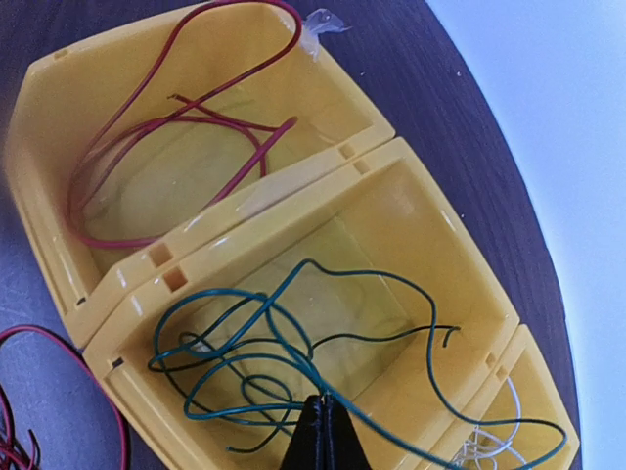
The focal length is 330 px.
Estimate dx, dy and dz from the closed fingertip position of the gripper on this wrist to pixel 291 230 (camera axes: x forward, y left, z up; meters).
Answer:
(0.041, 0.012, 0.055)

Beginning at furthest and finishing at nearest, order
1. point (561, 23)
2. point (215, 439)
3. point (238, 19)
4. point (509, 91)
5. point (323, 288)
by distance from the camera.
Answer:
point (509, 91)
point (561, 23)
point (323, 288)
point (238, 19)
point (215, 439)

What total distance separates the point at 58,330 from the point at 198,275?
0.377 feet

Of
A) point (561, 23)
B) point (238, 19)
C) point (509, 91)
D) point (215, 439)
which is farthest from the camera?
point (509, 91)

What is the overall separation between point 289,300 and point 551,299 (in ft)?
0.933

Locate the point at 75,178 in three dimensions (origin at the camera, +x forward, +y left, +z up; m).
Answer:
(0.162, 0.146, 0.033)

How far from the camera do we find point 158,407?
11.0 centimetres

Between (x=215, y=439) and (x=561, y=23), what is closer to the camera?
(x=215, y=439)

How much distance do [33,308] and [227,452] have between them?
0.429 ft

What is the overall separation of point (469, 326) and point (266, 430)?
0.125 meters

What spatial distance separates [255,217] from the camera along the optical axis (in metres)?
0.117

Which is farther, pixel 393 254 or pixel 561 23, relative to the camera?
pixel 561 23

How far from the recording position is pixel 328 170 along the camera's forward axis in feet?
0.443

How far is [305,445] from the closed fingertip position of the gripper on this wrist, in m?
0.028

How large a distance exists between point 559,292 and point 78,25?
1.787ft

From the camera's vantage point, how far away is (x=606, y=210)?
26.4 cm

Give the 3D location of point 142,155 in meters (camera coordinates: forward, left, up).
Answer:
(0.184, 0.110, 0.048)

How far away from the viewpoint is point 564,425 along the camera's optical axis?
5.53 inches

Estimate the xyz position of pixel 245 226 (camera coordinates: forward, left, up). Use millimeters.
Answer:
(114, 25, 2)

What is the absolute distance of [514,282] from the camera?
10.67 inches

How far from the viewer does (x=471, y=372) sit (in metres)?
0.134

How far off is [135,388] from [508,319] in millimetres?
177

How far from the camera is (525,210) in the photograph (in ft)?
1.031

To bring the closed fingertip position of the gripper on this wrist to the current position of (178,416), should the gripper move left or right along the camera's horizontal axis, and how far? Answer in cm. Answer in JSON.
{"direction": "left", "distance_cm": 6.0}

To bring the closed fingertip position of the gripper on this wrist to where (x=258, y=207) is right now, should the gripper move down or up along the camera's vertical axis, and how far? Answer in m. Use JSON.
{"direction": "up", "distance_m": 0.064}

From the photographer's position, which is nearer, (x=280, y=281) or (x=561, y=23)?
(x=280, y=281)

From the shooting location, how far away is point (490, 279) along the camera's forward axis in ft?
0.496
